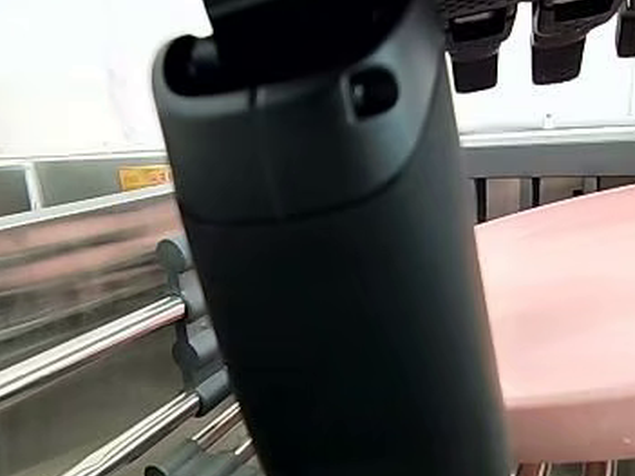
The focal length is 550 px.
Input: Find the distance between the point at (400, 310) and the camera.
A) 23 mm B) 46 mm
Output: B)
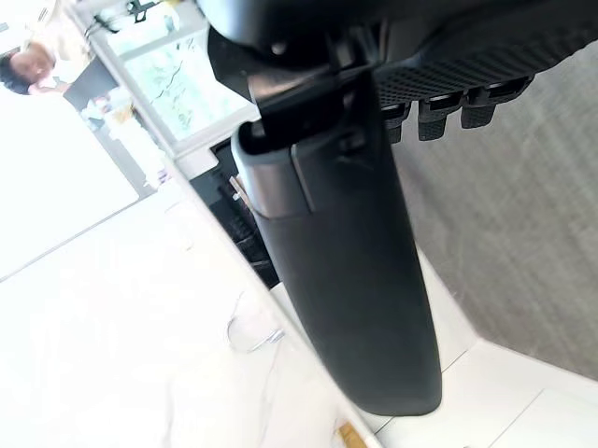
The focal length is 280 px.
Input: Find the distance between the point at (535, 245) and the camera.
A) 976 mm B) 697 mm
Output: B)
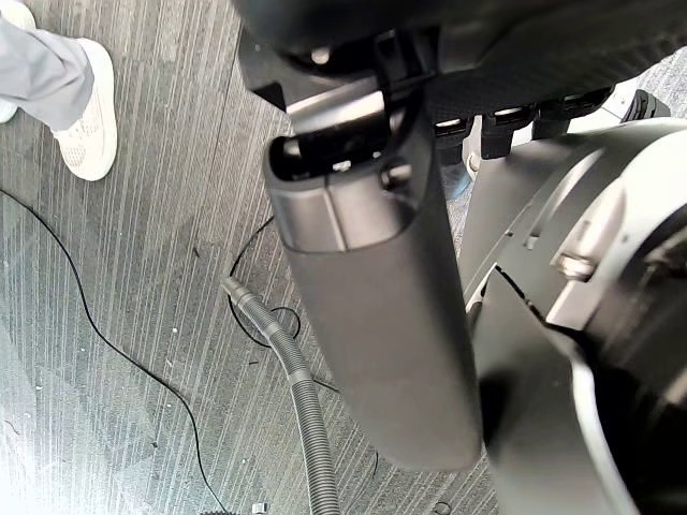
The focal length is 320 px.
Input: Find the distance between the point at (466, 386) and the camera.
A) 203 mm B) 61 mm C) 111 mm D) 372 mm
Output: B)
